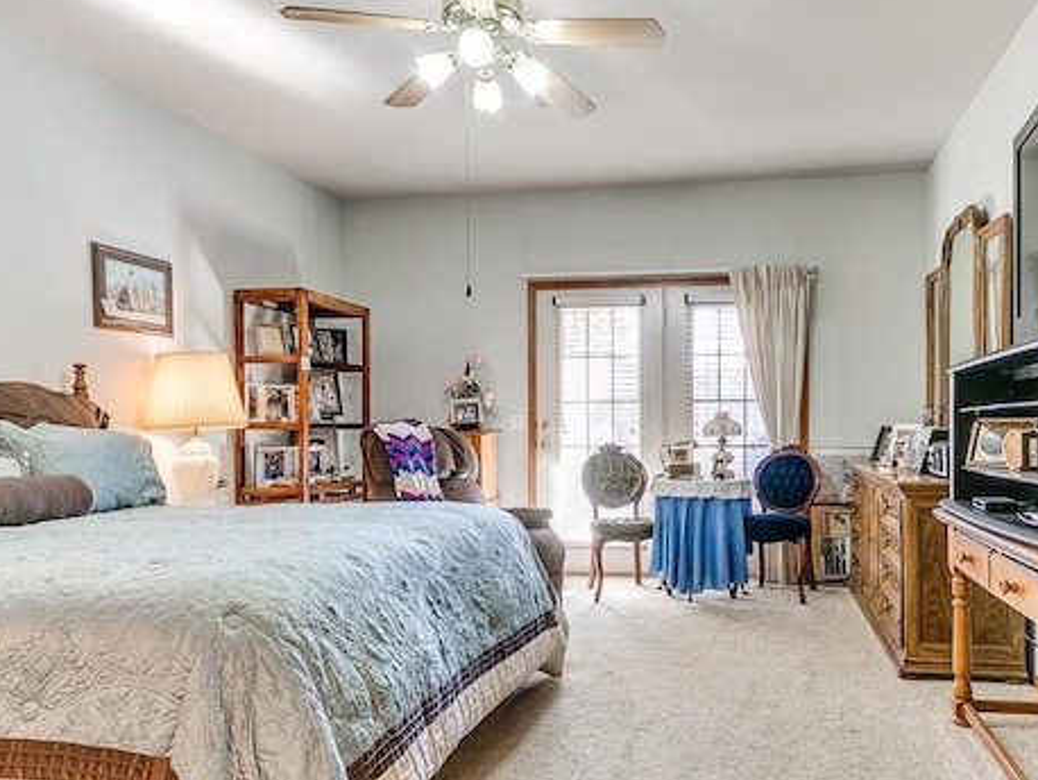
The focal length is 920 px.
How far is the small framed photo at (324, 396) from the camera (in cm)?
591.2
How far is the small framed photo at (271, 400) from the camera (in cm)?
531.2
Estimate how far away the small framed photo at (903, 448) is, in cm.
528.7
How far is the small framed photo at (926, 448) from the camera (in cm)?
462.5
